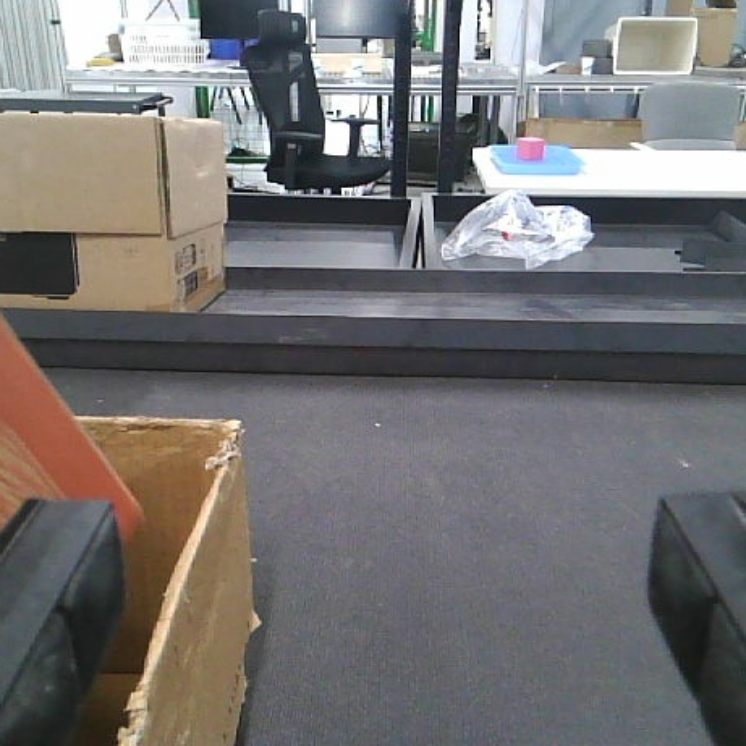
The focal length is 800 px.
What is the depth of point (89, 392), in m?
0.91
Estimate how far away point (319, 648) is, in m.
0.56
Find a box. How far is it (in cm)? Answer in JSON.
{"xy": [170, 685], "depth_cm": 31.3}
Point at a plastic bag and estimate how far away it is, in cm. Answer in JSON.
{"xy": [508, 227], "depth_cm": 161.9}
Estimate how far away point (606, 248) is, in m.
1.63
